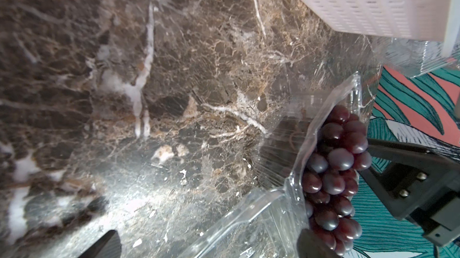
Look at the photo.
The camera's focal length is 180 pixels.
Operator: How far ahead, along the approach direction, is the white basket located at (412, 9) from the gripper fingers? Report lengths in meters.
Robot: 0.088 meters or so.
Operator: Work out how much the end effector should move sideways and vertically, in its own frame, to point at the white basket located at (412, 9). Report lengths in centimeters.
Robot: The gripper should go 14.4 centimeters to the right and 10.5 centimeters up.
